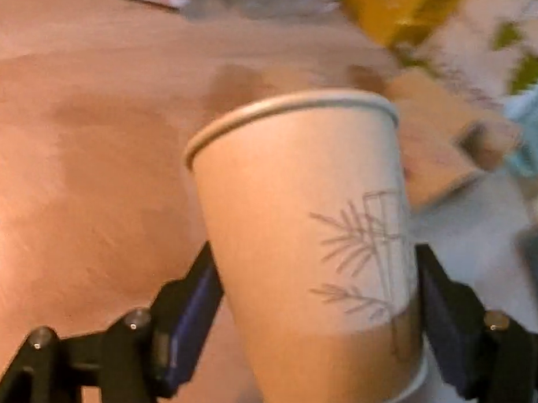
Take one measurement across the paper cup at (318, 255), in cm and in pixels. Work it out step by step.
Actual size ≈ 5.3 cm
Edges: (221, 281), (409, 232)
Size in pixels = sqrt((409 - 221)^2 + (281 - 232)^2) = 194 px
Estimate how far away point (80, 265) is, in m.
0.147
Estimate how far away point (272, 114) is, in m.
0.084
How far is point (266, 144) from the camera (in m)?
0.083
